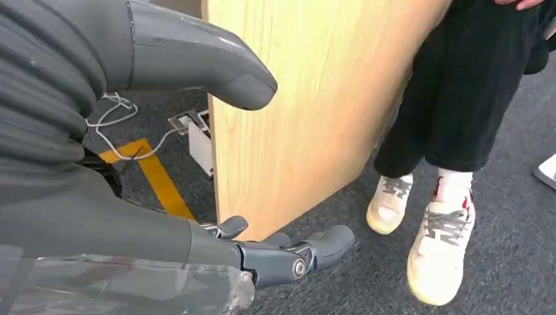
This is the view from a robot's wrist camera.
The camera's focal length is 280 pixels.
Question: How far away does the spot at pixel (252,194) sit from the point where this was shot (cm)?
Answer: about 60.7 cm

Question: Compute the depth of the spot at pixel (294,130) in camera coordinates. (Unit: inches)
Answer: about 21.8 in

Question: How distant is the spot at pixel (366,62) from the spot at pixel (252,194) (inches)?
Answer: about 14.0 in

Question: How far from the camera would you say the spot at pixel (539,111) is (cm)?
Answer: about 161.0 cm

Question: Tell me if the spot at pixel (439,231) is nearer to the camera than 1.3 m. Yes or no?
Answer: yes

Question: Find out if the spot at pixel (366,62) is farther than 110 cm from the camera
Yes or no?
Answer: no

